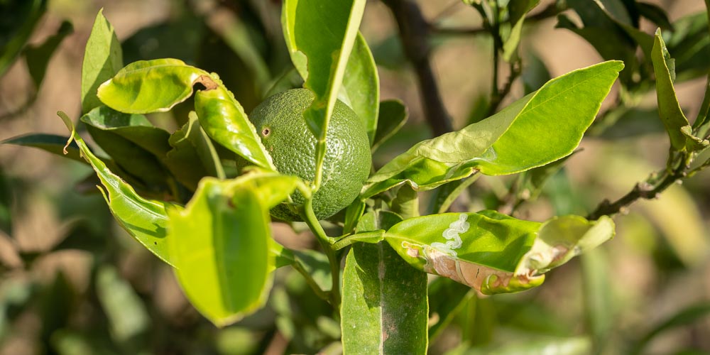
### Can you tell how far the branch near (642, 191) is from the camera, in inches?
~14 in.

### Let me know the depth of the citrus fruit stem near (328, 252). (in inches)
~13 in.

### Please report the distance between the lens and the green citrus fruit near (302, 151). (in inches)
~12 in.

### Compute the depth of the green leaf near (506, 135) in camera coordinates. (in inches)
~12 in.

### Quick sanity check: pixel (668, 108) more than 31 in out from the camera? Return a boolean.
False

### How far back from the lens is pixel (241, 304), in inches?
~10 in.

